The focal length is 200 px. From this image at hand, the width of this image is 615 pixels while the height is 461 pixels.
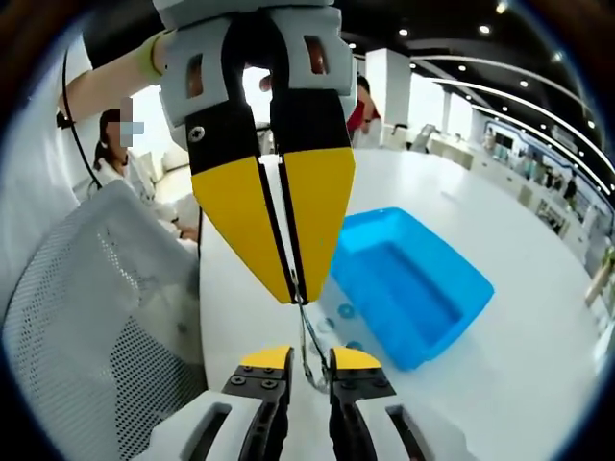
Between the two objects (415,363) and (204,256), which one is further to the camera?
(204,256)

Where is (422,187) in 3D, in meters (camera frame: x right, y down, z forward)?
(0.304, -0.161, 0.473)

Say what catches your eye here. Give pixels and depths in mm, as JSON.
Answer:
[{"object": "blue container", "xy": [404, 289], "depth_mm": 210}]

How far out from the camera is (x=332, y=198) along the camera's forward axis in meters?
0.06

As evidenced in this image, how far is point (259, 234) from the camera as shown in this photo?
0.06 m

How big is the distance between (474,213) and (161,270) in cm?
61.6

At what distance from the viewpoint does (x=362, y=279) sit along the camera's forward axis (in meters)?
0.17

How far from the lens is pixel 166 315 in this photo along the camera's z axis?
0.544ft

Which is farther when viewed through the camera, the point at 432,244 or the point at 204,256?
the point at 204,256

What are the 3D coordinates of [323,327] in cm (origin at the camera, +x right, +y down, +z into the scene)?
(1.3, 7.5, 17.9)

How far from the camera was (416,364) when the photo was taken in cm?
12.7

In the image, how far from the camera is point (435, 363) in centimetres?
14.0

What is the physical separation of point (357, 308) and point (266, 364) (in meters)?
0.13

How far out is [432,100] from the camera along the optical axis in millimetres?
3507

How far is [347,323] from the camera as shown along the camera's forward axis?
182 millimetres

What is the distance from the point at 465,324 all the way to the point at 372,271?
129mm

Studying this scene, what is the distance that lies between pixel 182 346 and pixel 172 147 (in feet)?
15.75

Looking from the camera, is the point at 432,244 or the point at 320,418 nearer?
the point at 320,418
